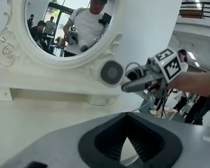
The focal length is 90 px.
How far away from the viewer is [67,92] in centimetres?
39.3

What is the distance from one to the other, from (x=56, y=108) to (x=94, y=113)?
7.25 inches

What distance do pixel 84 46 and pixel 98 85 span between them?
0.771ft

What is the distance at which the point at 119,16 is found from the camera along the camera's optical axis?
38.5 cm

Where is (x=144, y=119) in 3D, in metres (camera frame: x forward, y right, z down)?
(0.090, 0.043, 0.043)

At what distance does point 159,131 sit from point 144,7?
2.369 ft

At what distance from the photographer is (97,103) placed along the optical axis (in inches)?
19.52

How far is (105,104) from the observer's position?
20.11 inches

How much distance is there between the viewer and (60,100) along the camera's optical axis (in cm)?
45.0

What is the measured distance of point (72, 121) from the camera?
366 millimetres

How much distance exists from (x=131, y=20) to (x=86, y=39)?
0.320 m

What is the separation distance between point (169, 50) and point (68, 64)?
45.5 centimetres

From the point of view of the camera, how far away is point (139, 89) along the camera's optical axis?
0.788 feet

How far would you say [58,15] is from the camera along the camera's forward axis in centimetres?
33.8

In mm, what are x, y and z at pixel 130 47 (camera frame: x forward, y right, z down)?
(543, 173, -259)

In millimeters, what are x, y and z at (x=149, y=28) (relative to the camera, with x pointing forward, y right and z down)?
(522, 332, -435)

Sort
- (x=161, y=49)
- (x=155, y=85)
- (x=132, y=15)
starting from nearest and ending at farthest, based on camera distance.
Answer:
(x=155, y=85) → (x=132, y=15) → (x=161, y=49)

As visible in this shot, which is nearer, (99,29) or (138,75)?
(138,75)

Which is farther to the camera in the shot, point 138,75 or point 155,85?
point 138,75

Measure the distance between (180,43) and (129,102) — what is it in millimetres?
4043

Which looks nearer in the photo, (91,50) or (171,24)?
(91,50)

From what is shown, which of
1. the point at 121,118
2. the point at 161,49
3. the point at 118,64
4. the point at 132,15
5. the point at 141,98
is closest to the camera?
the point at 121,118

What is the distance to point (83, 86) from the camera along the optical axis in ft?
1.529
